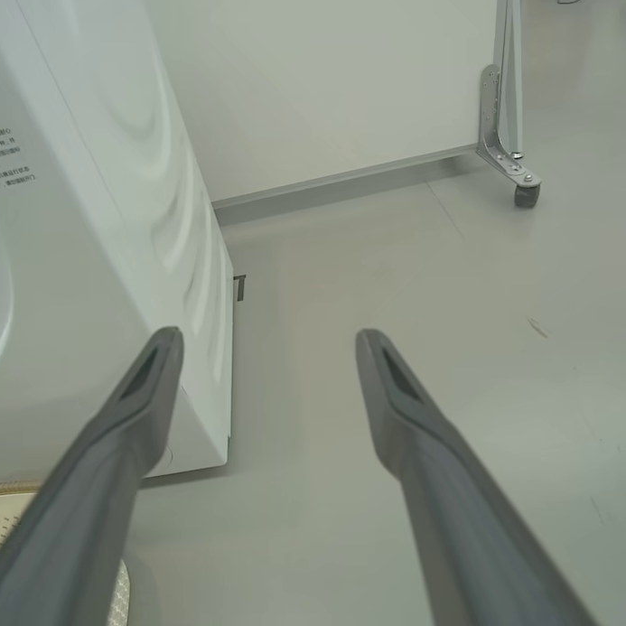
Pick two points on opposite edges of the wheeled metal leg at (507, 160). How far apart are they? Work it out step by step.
Real size ≈ 24.9 cm
Edges: (481, 88), (524, 207)
Size in the image = sqrt((524 - 481)^2 + (207 - 88)^2) = 127 px
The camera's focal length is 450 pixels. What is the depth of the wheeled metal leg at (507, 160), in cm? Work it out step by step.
Distance from the camera = focal length * real size / size in the image = 450 * 24.9 / 127 = 88.2 cm
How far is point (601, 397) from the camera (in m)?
0.542
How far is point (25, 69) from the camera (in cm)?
27.7
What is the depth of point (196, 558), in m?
0.510
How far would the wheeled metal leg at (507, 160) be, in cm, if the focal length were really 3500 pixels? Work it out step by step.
Distance from the camera = focal length * real size / size in the image = 3500 * 24.9 / 127 = 686.2 cm
